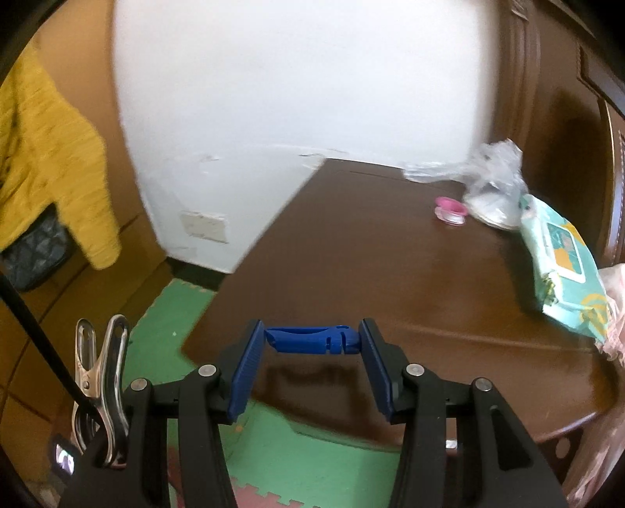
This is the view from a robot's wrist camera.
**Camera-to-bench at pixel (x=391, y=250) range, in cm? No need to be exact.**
22

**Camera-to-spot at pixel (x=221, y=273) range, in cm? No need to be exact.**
77

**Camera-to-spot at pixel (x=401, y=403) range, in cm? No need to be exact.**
6

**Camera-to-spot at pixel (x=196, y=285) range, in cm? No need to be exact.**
87

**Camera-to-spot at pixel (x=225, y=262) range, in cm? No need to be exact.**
72

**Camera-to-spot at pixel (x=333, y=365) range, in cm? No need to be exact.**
14

